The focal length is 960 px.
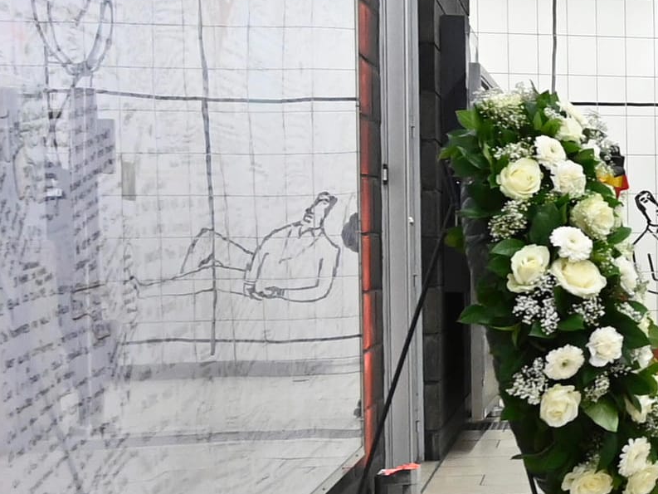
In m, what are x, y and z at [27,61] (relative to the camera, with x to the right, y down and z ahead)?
(-0.32, -0.20, 1.08)

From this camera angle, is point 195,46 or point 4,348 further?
point 195,46

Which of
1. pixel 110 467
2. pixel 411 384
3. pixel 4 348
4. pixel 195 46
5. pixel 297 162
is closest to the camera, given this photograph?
pixel 4 348

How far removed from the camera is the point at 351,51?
96.8 inches

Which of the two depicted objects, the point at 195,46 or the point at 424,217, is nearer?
the point at 195,46

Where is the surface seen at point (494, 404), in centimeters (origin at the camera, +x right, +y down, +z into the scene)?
(94, 90, 539)

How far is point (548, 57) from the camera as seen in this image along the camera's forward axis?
6.72 metres

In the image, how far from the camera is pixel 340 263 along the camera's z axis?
2.33 meters

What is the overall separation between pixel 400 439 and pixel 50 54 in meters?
2.56

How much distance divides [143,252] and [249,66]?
1.82 feet

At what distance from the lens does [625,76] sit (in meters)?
6.71

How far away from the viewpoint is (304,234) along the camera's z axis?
82.0 inches

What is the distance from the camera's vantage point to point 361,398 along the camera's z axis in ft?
8.07

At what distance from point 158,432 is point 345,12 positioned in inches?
54.1

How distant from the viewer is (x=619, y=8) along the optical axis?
6.69m

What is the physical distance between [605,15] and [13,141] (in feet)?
20.6

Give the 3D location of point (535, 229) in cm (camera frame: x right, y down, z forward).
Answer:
(34, -3, 154)

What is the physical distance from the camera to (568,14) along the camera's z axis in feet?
22.0

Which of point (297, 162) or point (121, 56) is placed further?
point (297, 162)

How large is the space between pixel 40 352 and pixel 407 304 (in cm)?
242

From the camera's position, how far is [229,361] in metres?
1.65

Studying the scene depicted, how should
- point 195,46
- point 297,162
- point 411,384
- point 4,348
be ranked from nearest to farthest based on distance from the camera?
point 4,348
point 195,46
point 297,162
point 411,384

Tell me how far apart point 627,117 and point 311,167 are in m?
5.13
